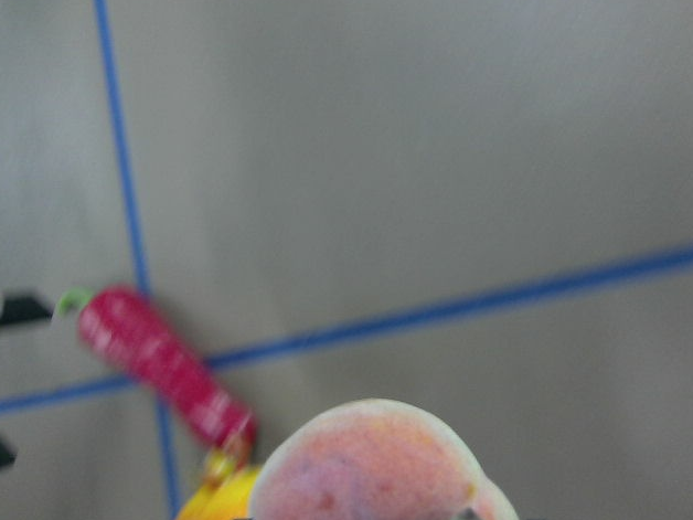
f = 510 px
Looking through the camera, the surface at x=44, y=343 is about 36.6 cm away.
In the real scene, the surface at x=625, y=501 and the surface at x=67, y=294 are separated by 36.4 cm, point to point.
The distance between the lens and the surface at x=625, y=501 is 24.8 cm.
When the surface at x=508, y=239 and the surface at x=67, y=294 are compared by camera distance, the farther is the surface at x=67, y=294.
